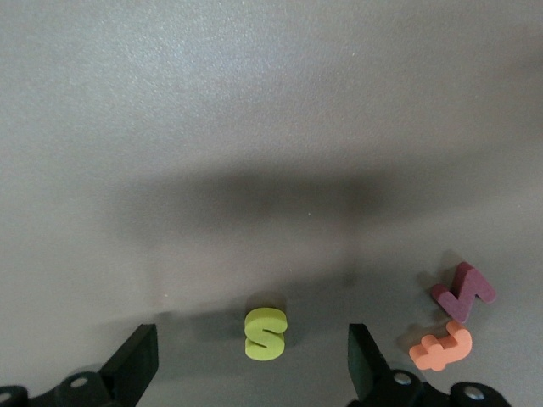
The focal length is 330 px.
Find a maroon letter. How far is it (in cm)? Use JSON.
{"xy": [461, 292], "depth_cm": 16.1}
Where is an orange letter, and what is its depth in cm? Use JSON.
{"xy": [441, 348], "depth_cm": 16.7}
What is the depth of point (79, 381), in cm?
10.3
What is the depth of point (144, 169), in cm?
14.2
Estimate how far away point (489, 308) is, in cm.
17.2
